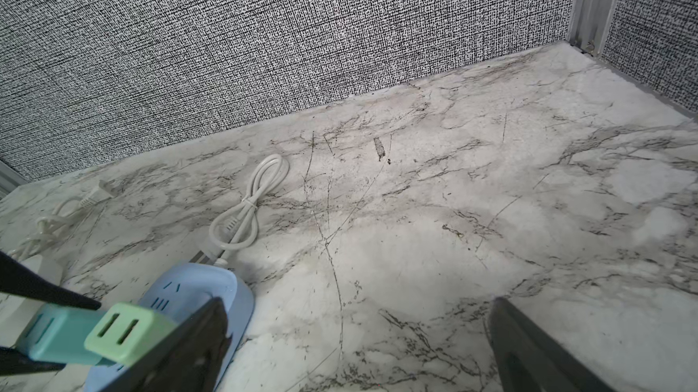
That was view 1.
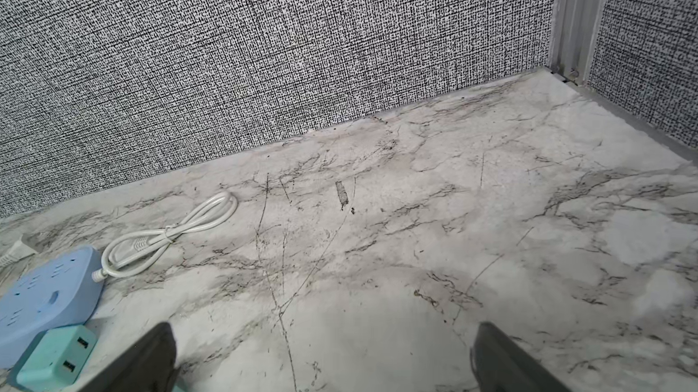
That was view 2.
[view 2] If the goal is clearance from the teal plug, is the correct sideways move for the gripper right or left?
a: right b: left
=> a
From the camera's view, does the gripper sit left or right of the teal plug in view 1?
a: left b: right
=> b
